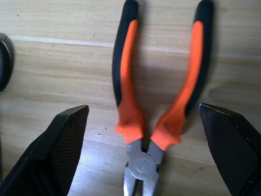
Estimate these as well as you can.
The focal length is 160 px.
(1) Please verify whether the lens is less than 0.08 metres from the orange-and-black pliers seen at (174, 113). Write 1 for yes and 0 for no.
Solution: 0
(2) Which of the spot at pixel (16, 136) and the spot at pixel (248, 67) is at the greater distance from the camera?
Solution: The spot at pixel (16, 136)
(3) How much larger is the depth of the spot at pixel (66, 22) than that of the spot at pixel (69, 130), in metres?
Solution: 0.074 metres
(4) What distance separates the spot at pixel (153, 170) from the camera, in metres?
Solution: 0.110 metres
